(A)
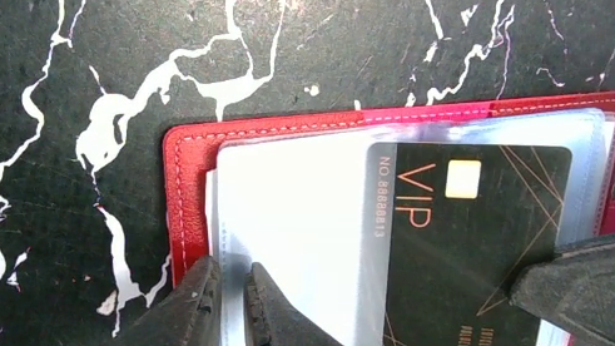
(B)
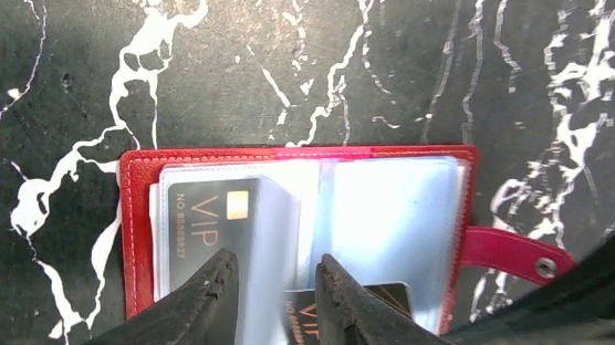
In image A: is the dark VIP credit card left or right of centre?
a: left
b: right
b: right
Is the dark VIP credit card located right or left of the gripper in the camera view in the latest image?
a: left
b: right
a: left
